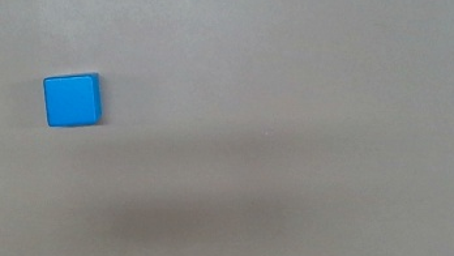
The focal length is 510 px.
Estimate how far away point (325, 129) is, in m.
0.56
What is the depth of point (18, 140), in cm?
56.4
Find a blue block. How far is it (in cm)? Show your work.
Pixel: (73, 97)
Edge pixels: (46, 103), (100, 98)
Size in pixels = √((100 − 46)² + (103 − 98)²) = 54 px
Real size ≈ 5.3 cm
Distance = focal length × real size / size in pixels = 510 × 5.3 / 54 = 50.1 cm
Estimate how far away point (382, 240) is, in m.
0.58
